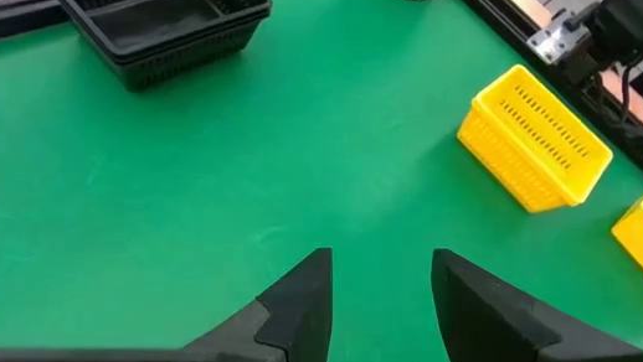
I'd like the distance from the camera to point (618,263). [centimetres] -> Approx. 45.6 centimetres.
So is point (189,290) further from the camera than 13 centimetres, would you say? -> Yes.
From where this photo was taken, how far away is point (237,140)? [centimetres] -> Approx. 38.5 centimetres.
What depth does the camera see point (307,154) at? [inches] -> Approx. 15.8 inches.
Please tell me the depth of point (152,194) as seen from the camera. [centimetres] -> Approx. 33.7 centimetres.
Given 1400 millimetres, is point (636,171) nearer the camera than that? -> Yes.
